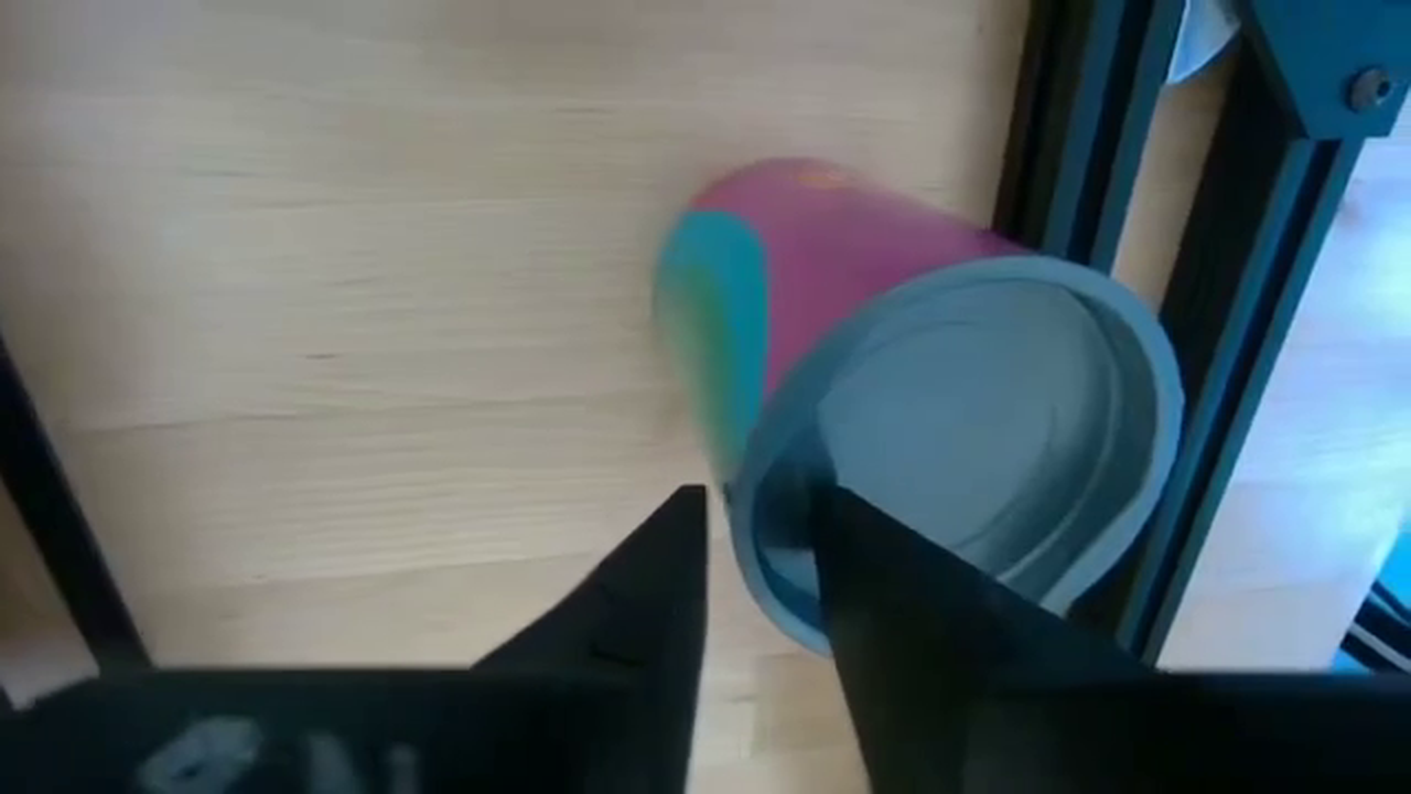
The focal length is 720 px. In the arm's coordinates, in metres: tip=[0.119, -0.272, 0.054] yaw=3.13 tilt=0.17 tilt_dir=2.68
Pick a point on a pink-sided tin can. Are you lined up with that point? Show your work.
Pink-sided tin can: pixel (938, 420)
Where the gripper would land: (772, 513)
Gap right in the picture: about 0.027 m
Gap up in the picture: about 0.011 m
Picture right, in the arm's axes = (cos(yaw), sin(yaw)) = (cos(3.13), sin(3.13)) = (-1.000, 0.012)
Picture up, in the arm's axes = (-sin(yaw), cos(yaw)) = (-0.012, -1.000)
Move = gap right * picture right + gap up * picture up = 0.027 * (-1.000, 0.012) + 0.011 * (-0.012, -1.000) = (-0.027, -0.011) m
Goal = tip + move = (0.119, -0.272) + (-0.027, -0.011) = (0.092, -0.283) m
Distance to move = sqrt((-0.027)^2 + (-0.011)^2) = 0.029 m
Lined up (within 0.02 m)? 0.029 >= 0.02, so no
